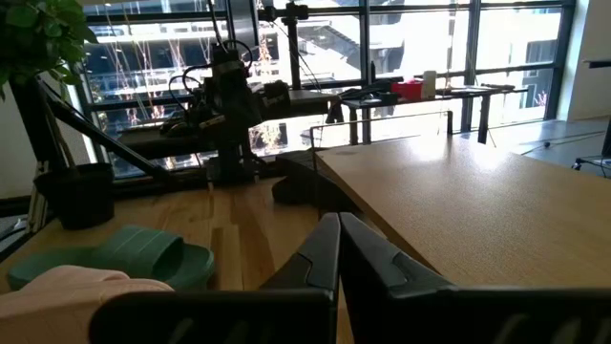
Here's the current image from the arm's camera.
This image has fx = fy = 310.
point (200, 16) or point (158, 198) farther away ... Point (200, 16).
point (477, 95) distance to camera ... 2.87 m.
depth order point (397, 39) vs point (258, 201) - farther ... Point (397, 39).
